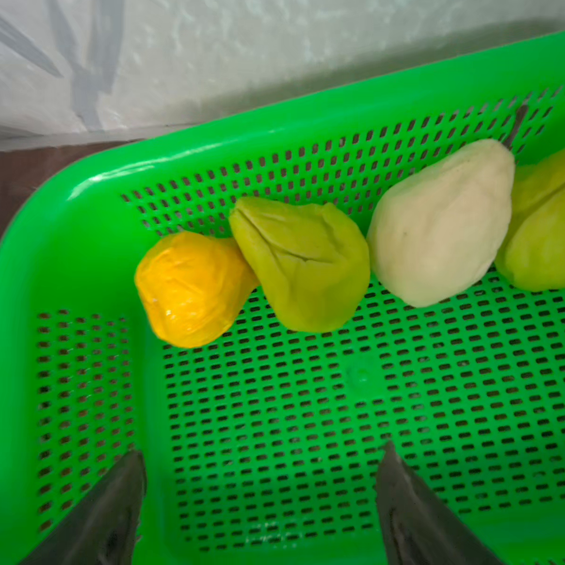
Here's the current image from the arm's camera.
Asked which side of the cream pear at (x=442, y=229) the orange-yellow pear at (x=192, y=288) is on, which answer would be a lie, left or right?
Right.
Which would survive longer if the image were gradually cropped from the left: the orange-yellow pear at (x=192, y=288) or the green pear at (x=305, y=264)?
The green pear.
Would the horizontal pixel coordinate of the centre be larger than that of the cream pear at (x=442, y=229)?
No.
